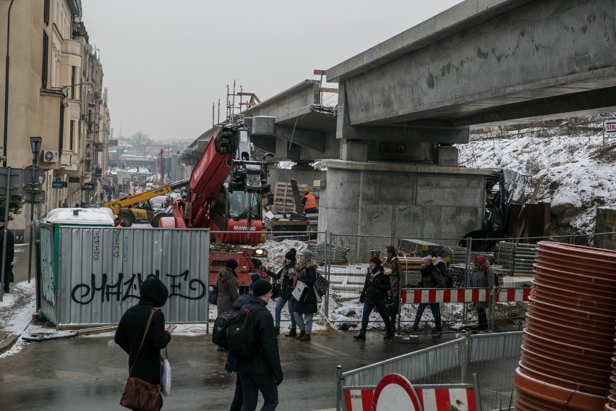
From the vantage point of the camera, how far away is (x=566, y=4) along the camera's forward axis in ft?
40.2

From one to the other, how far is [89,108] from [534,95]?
2366 inches

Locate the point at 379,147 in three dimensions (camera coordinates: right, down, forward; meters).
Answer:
(2.36, -1.90, 24.44)

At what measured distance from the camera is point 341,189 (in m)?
23.5

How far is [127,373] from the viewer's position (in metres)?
10.5

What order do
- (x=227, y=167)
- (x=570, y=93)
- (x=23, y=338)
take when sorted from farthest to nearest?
(x=227, y=167) > (x=570, y=93) > (x=23, y=338)

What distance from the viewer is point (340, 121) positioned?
23.7 m

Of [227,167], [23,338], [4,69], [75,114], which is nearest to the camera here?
[23,338]

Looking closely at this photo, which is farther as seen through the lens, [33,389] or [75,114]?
[75,114]

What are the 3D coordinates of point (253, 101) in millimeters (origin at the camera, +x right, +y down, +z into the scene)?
(-4138, -7864, 56000)

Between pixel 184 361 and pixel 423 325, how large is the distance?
19.1 feet

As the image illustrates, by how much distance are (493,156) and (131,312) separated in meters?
33.0

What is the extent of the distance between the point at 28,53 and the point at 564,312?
29.4m

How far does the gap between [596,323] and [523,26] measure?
9.73 metres

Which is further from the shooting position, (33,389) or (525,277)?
(525,277)

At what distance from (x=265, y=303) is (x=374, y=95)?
582 inches

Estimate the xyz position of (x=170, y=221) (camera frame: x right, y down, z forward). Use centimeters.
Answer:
(-464, 53, 2503)

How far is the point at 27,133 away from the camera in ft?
101

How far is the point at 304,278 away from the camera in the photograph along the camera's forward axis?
1323 centimetres

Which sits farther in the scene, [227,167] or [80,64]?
[80,64]

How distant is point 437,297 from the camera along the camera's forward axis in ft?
46.4

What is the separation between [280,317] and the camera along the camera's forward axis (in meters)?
15.5

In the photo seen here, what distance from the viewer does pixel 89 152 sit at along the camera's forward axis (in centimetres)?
6269
